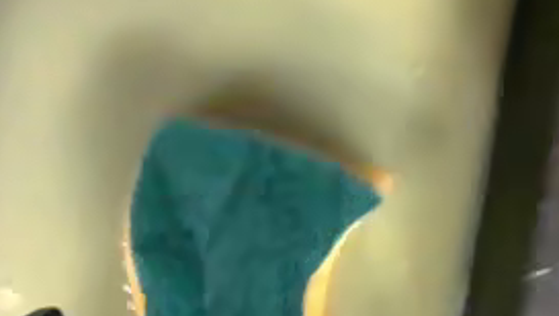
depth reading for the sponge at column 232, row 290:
18.5 cm
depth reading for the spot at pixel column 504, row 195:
21.1 cm
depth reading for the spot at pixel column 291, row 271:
18.5 cm
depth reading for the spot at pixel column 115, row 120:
21.2 cm
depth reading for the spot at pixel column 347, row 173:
18.4 cm
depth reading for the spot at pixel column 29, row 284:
21.3 cm
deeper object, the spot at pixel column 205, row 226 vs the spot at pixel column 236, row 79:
The spot at pixel column 236, row 79
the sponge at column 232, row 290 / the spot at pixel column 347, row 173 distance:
4.3 cm
